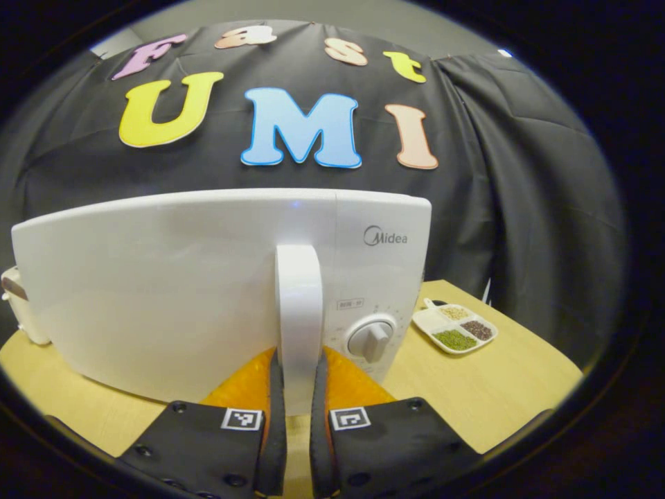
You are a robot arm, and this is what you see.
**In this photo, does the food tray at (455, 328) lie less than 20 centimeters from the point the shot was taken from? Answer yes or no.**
No.

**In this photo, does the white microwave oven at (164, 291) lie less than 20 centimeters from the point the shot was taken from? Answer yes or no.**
Yes.

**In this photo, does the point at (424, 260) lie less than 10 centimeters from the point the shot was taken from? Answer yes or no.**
No.

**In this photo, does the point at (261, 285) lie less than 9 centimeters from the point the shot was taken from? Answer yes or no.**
No.

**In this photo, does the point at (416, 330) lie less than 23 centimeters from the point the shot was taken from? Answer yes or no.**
No.

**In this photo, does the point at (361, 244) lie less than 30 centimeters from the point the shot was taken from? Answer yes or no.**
Yes.

